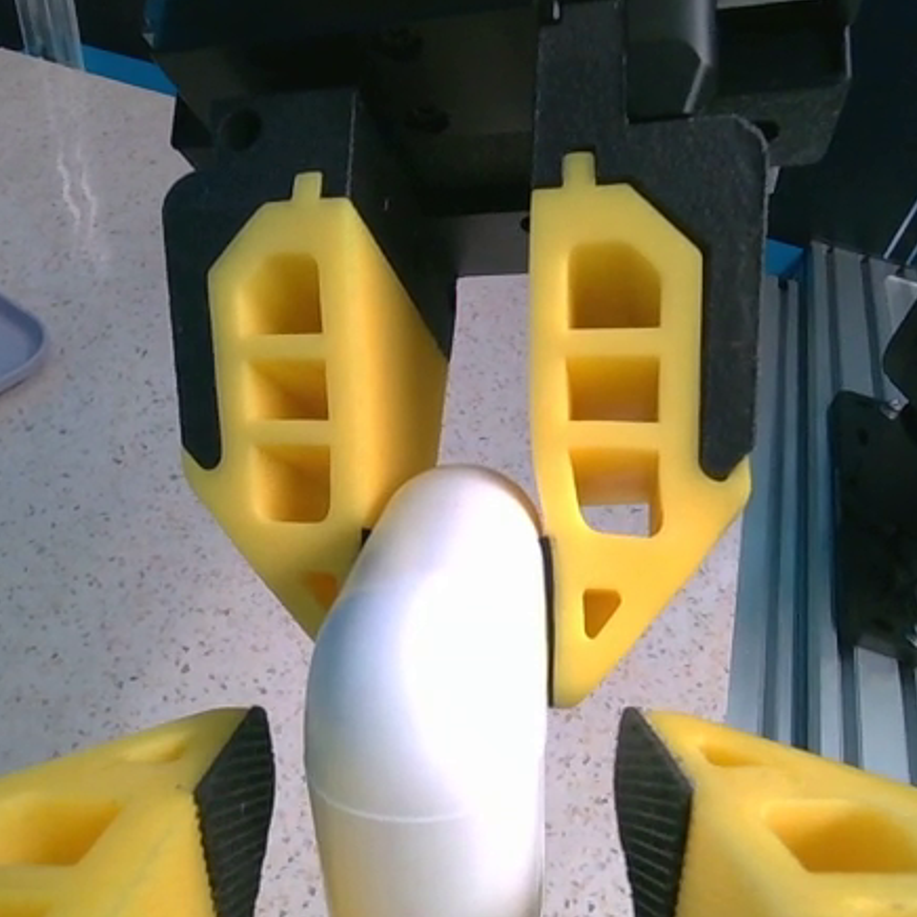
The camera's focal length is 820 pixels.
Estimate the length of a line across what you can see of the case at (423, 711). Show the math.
Physical size ≈ 2.1 cm
Endpoints: (306, 711), (545, 711)
Size in the image = 545 - 306 = 239 px
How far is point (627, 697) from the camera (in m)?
0.365
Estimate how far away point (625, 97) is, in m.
0.088
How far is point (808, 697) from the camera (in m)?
0.382
